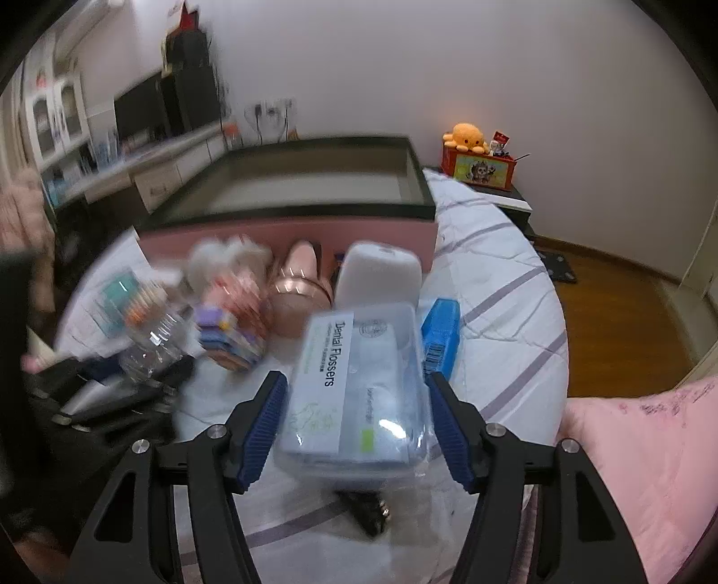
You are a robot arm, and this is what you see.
what is distance of the surface at (435, 475) to the camera
A: 2.1 in
B: 0.5 in
C: 1.0 in
D: 4.5 in
D
Distance from camera: which is greater, the blue pack at (442, 333) or the surface at (345, 118)?
A: the surface at (345, 118)
B: the blue pack at (442, 333)
A
Estimate the camera's range to the surface at (393, 528).
A: 2.6 in
B: 1.2 in
C: 3.8 in
D: 1.8 in
C
From the camera, how far is the surface at (332, 97)?
A: 19.4 in
B: 41.7 in
B
Next: the surface at (145, 456) or the surface at (243, 137), which is closer to the camera?
A: the surface at (145, 456)
B: the surface at (243, 137)
A
